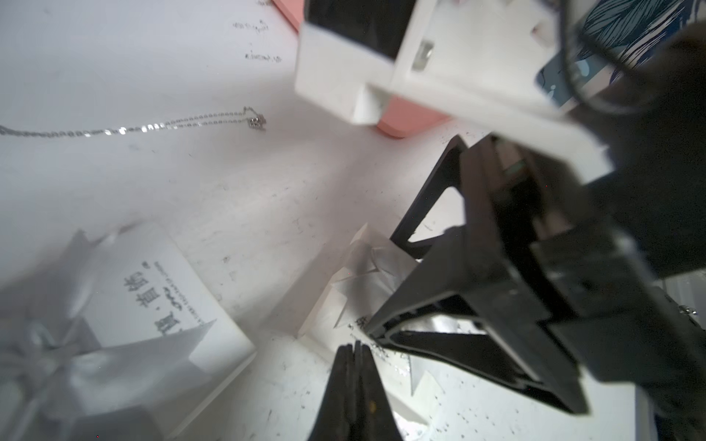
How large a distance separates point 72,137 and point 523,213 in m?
0.24

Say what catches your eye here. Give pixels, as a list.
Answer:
- thin silver necklace (153,126)

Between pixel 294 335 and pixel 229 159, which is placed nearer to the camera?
pixel 294 335

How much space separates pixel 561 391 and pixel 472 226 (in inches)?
2.03

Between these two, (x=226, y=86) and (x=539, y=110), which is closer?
(x=539, y=110)

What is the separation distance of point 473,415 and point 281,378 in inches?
5.04

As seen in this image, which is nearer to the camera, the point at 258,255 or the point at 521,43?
the point at 521,43

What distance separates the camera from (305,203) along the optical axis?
193mm

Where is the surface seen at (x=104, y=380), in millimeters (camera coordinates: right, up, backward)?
(-80, -50, -80)

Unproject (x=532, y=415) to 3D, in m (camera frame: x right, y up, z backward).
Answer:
(0.131, -0.135, -0.178)

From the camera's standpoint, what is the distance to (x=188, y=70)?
0.704 feet

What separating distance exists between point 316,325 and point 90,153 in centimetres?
17.0

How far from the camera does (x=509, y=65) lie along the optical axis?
0.07m

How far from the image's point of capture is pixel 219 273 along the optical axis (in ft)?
0.48

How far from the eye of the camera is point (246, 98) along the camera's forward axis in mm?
224

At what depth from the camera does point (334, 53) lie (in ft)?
0.23

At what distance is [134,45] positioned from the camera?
0.677 ft

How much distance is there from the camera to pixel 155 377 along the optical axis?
0.09 m
